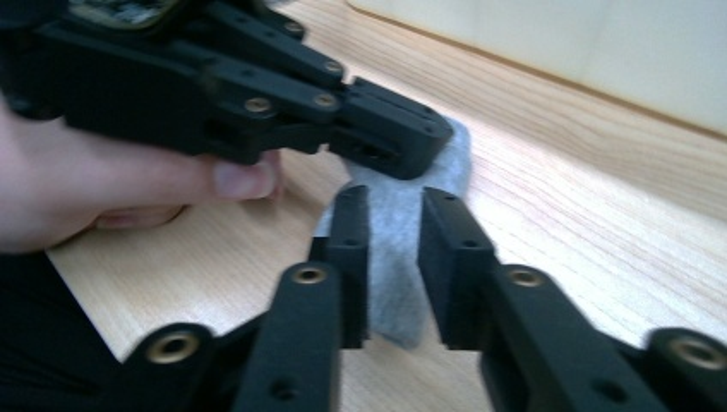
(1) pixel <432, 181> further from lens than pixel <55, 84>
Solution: yes
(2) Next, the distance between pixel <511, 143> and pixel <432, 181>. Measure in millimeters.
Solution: approx. 65 mm
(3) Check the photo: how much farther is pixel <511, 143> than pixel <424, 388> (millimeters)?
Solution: approx. 48 mm
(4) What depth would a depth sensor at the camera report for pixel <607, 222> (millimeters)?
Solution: approx. 143 mm
